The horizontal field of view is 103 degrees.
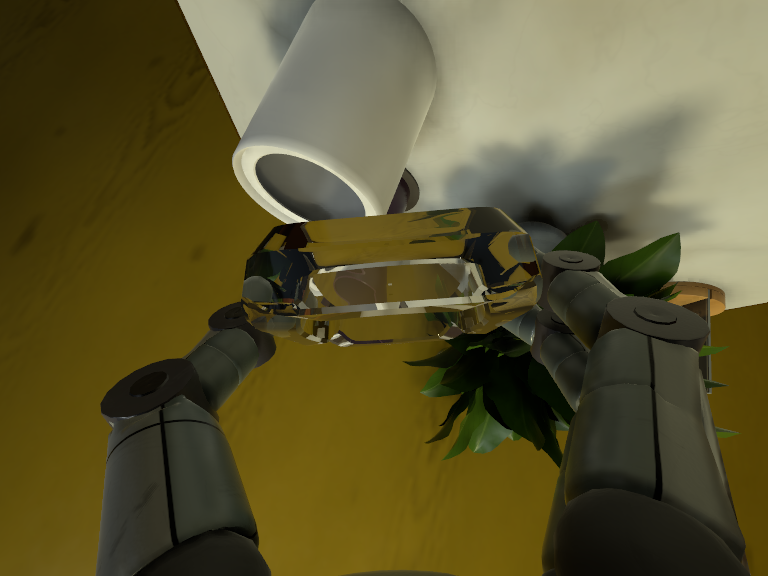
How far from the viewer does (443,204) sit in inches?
17.52

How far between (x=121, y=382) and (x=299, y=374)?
1.244 feet

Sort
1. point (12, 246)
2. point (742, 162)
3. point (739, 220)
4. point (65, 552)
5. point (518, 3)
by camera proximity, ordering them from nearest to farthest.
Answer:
1. point (518, 3)
2. point (742, 162)
3. point (739, 220)
4. point (65, 552)
5. point (12, 246)

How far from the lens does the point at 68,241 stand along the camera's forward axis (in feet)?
1.494

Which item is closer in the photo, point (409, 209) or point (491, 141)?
point (491, 141)

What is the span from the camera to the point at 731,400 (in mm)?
500

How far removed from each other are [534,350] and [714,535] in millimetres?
82

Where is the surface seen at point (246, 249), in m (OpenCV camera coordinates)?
(-0.219, -0.061, 0.482)

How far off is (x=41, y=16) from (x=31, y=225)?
0.438 meters

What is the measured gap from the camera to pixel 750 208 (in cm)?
30.0

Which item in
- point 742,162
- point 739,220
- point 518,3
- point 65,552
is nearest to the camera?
point 518,3

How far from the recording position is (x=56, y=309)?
42.7 centimetres

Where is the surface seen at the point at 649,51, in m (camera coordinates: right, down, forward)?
(0.186, -0.166, 0.213)

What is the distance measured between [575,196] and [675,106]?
0.121 metres

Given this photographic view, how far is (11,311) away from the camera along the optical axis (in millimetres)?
420

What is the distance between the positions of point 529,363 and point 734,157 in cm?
25.3

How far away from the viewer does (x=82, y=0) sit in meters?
0.584

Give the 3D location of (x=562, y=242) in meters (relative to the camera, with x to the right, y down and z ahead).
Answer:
(0.206, -0.052, 0.349)

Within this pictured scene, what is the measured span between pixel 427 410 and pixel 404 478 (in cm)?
9.4

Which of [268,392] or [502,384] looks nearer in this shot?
[502,384]

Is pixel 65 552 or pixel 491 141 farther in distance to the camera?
pixel 65 552

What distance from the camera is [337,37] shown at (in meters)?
0.212

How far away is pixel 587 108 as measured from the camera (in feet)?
0.854
